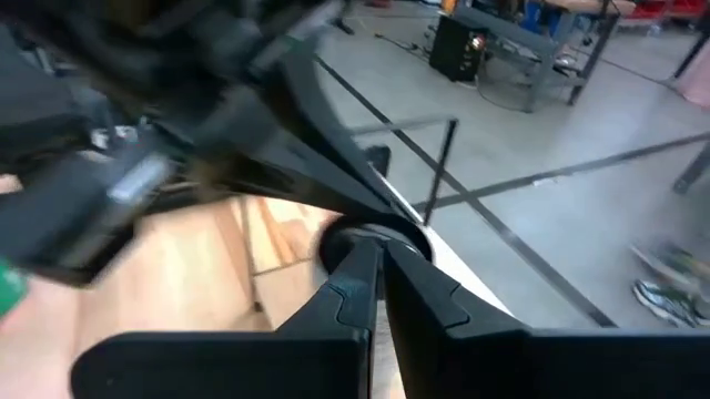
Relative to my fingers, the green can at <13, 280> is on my left.
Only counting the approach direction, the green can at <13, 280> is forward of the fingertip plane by 0.178 m.
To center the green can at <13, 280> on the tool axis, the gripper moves 0.320 m left and 0.127 m down.
